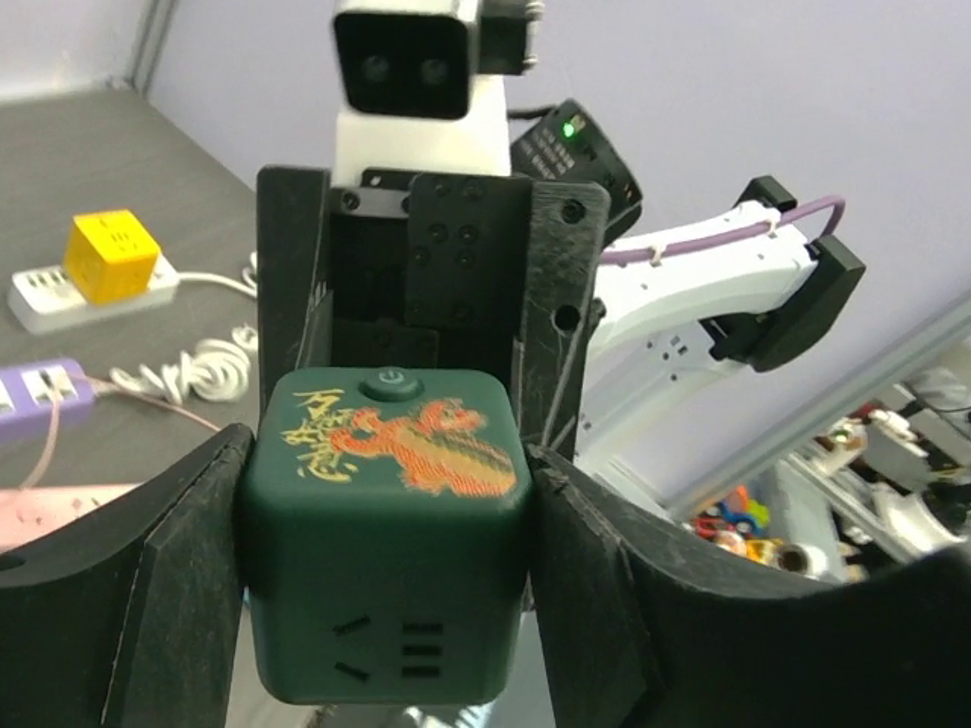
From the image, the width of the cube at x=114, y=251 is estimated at 3.7 inches.
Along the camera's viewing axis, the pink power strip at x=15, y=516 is 18.3 inches out.
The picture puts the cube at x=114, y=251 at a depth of 23.3 inches.
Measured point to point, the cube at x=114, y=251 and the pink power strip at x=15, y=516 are 9.7 inches apart.
